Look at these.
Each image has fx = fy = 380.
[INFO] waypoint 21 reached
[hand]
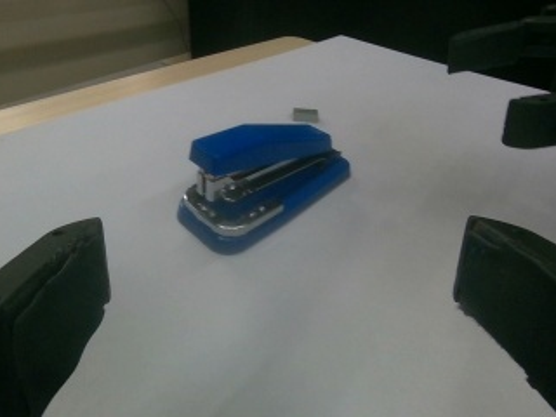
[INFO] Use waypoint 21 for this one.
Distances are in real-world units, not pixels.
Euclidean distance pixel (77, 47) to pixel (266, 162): 57 inches
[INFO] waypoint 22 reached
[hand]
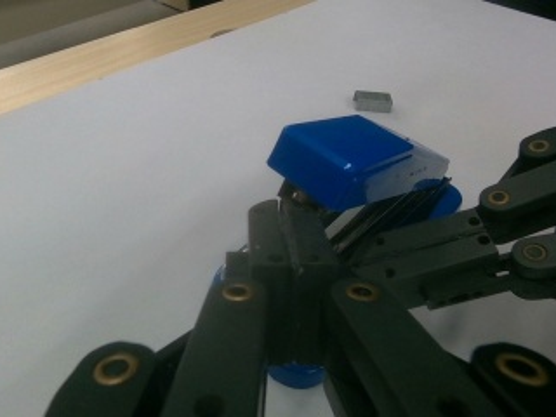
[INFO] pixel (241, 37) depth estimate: 13 inches
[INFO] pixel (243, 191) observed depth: 8 inches
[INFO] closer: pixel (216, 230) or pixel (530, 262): pixel (530, 262)
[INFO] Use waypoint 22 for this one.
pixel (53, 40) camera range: 47 inches
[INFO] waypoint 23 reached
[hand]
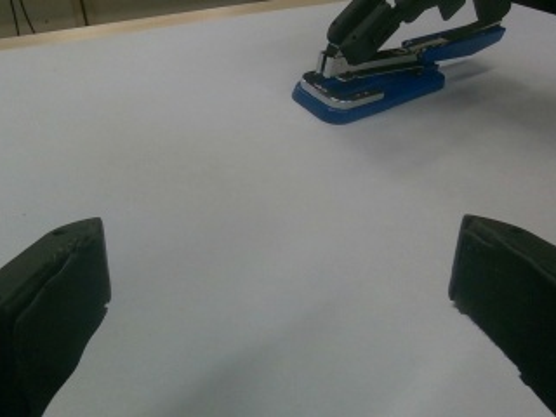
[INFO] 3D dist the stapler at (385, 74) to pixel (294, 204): 6 inches
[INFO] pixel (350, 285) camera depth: 7 inches
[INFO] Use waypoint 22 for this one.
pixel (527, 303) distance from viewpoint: 7 inches
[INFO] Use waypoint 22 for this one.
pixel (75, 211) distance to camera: 7 inches
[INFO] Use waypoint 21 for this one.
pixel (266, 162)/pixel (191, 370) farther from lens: pixel (266, 162)
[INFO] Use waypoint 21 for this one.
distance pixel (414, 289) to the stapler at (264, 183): 4 inches
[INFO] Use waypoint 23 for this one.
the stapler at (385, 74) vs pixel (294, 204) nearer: pixel (294, 204)
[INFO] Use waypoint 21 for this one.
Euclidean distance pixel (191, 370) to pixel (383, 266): 5 inches
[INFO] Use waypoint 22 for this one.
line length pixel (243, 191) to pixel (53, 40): 54 inches
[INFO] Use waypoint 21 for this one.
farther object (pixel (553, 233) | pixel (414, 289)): pixel (553, 233)
